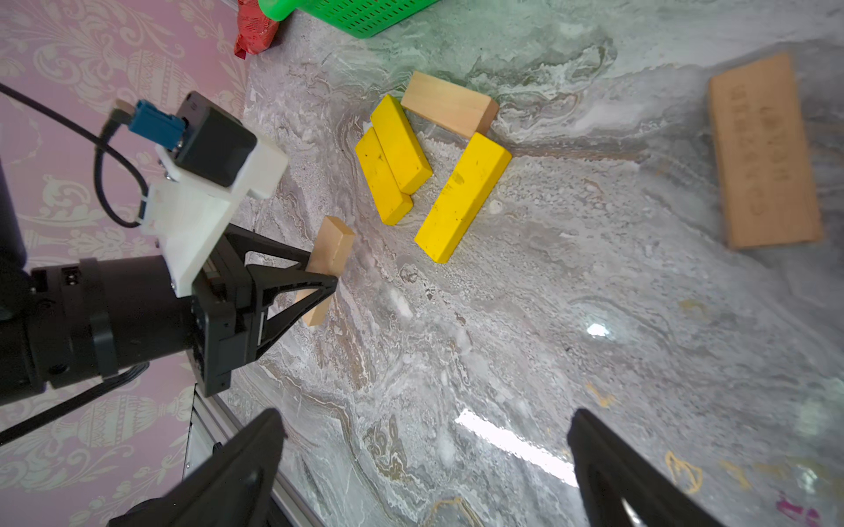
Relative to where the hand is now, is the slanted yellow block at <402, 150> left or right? left
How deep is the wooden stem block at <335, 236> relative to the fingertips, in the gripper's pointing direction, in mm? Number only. 160
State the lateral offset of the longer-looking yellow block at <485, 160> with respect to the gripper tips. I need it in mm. 42 right
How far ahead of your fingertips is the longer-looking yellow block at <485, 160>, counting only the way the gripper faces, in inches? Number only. 6.0
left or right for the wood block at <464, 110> right
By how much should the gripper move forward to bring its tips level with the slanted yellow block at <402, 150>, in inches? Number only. 8.3
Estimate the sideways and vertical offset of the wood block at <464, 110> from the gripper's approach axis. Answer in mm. 30 right / 81 up
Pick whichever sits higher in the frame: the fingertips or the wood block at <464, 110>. the wood block at <464, 110>
